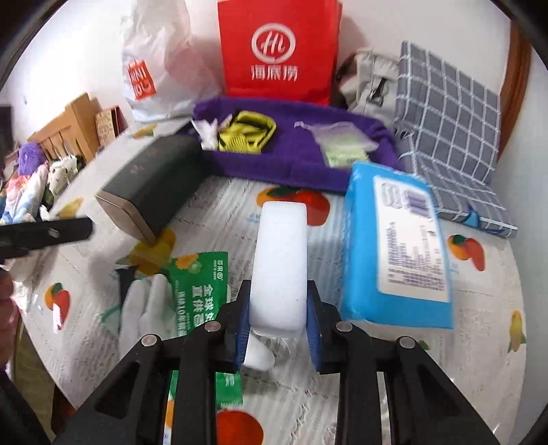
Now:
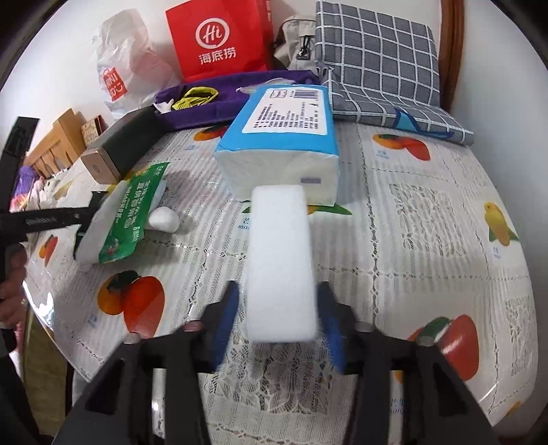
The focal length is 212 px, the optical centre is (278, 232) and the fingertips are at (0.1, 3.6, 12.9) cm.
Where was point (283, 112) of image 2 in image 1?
[409, 249]
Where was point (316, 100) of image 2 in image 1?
[430, 221]
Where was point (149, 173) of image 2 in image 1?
[205, 269]
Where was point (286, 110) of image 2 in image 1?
[411, 243]
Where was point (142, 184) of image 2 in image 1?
[199, 289]
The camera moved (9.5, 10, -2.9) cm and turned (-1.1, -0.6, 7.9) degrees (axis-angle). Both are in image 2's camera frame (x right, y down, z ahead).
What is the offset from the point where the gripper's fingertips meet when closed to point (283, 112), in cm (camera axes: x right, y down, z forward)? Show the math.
Match in image 1: (409, 249)
Lens distortion: too large to triangulate
Depth by eye: about 16.1 cm
Right of the camera: about 0.4 cm
Down from the camera: about -10.4 cm
Offset = (right, down, depth) - fingertips = (0.4, -10.4, 16.1) - (0.1, 3.6, 12.9) = (0.3, -14.0, 3.2) cm
Between the fingers? no
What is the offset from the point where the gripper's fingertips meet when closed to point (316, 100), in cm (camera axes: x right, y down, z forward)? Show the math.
Match in image 1: (430, 221)
Lens distortion: too large to triangulate
Depth by eye: about 17.6 cm
Right of the camera: about 3.7 cm
Down from the camera: about -13.0 cm
Offset = (right, down, depth) - fingertips = (3.7, -13.0, 17.6) - (0.1, 3.6, 12.9) = (3.6, -16.6, 4.7) cm
Between the fingers? no
